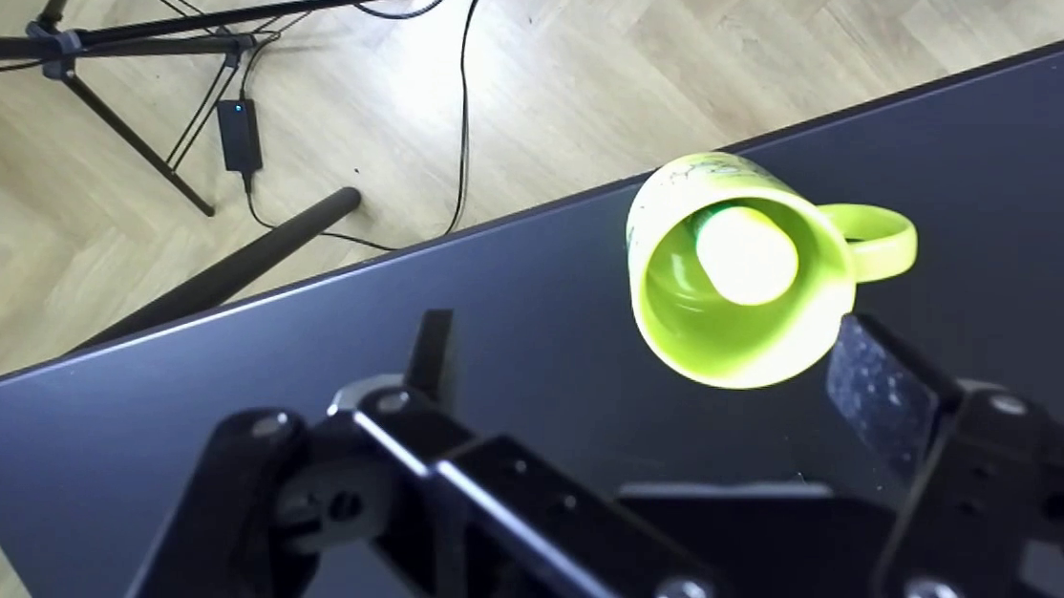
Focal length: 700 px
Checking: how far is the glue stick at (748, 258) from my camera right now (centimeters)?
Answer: 24.8 centimeters
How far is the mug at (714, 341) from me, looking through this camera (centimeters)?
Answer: 31.2 centimeters
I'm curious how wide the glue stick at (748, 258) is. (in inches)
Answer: 1.2 inches
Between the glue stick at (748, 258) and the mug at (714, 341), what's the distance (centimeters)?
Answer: 7.4 centimeters
